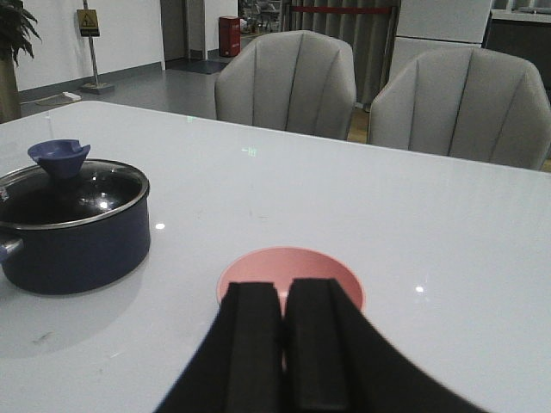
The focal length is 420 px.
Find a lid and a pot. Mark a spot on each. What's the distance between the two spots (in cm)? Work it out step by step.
Lid: at (37, 201), depth ≈ 44.0 cm
Pot: at (75, 219), depth ≈ 42.5 cm
Offset across the image ≈ 4.9 cm
Depth offset = 44.0 - 42.5 = 1.5 cm
Straight-line distance = √(offset across the image² + depth offset²) = √(4.9² + 1.5²) = 5.1 cm
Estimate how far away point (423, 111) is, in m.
1.261
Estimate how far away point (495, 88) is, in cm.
118.5
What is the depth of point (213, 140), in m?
0.904
